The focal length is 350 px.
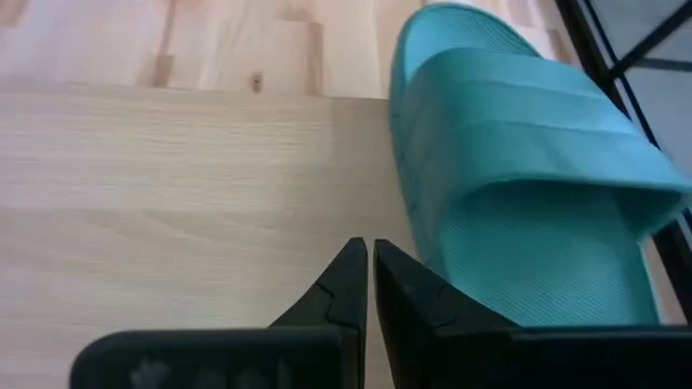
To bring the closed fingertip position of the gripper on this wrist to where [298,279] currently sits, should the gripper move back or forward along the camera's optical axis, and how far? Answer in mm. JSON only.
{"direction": "forward", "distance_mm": 45}

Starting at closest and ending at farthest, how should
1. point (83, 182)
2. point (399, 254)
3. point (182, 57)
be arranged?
point (399, 254), point (83, 182), point (182, 57)

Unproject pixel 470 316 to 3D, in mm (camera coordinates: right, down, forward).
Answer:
(22, 21, 61)

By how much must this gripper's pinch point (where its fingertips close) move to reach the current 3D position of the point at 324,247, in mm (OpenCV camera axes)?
(-19, 7, 52)

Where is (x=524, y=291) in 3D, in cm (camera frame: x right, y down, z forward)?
(7.2, 3.9, 13.9)

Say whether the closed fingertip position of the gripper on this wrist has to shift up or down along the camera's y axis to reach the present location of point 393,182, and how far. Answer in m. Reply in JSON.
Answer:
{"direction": "up", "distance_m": 0.024}

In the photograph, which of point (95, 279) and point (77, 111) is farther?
point (77, 111)

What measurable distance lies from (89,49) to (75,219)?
0.162 m

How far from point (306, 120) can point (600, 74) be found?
259 millimetres

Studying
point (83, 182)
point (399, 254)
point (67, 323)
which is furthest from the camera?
point (83, 182)

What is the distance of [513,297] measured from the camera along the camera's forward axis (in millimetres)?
137

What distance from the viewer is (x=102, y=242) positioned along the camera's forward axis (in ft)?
0.490

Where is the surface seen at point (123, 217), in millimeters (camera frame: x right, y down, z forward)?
(-97, 11, 155)

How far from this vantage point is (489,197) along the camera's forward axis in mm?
147

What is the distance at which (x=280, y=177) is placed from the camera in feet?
0.567

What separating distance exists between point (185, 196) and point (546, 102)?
0.536 ft

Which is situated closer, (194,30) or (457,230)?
(457,230)

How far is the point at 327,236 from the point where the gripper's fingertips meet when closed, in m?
0.057

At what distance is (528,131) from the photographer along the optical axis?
13.4 cm

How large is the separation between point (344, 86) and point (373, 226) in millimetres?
134

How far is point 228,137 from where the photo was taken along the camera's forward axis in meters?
0.179

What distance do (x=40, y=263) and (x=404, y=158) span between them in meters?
0.162

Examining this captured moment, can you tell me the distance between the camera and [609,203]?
0.154 m

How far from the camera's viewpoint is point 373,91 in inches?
10.40

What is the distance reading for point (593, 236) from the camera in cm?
15.0

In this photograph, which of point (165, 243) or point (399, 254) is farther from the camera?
point (165, 243)

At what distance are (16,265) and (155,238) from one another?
52 millimetres
